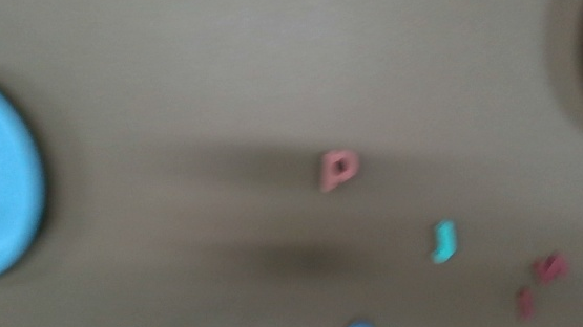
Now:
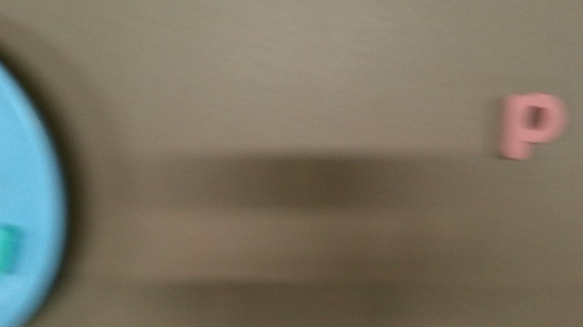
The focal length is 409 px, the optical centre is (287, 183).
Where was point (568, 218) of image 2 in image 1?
[359, 227]
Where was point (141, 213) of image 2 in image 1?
[88, 202]
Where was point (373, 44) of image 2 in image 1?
[243, 110]
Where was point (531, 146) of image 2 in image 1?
[336, 185]
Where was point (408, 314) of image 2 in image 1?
[259, 280]
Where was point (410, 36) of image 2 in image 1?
[265, 108]
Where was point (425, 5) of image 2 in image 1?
[276, 91]
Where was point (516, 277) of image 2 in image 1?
[327, 261]
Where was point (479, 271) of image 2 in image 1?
[304, 256]
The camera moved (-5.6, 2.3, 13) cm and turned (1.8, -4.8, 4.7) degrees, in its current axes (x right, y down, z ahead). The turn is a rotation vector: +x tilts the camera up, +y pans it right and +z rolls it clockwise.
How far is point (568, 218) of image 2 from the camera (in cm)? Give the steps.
Same point in image 1: (359, 227)
Lens distortion: small
Corrected for the turn = (359, 227) rotated by (-1.8, 4.8, -4.7) degrees = (399, 233)
Parallax in x = 399 − 568 = -169 px
Pixels from centre = 399 − 287 = 112 px
Depth = (focal length × move right − pixels from centre × move ahead) / parallax = (409 × (-5.6) − 112 × 13) / (-169) = (-2290.4 − 1456) / (-169) = -3746.4 / (-169) = 22.2 cm
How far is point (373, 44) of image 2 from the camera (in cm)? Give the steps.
Same point in image 1: (243, 110)
Lens distortion: small
Corrected for the turn = (243, 110) rotated by (-1.8, 4.8, -4.7) degrees = (272, 126)
Parallax in x = 272 − 373 = -101 px
Pixels from centre = 272 − 287 = -15 px
Depth = (focal length × move right − pixels from centre × move ahead) / parallax = (409 × (-5.6) − (-15) × 13) / (-101) = (-2290.4 − (-195)) / (-101) = -2095.4 / (-101) = 20.7 cm
